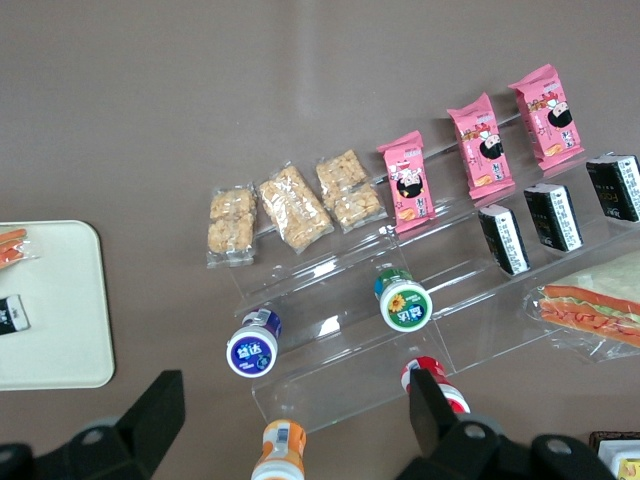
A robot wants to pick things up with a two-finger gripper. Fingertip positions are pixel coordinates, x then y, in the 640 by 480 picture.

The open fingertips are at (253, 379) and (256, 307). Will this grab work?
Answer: Yes

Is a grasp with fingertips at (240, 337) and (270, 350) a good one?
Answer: No

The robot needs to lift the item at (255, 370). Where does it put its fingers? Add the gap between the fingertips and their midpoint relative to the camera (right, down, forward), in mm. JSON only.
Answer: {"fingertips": [[225, 331], [285, 357]], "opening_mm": 77, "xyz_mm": [-81, 122, 452]}

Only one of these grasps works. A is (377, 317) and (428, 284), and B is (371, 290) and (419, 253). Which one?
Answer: A

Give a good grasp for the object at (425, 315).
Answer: [[374, 317], [430, 283]]

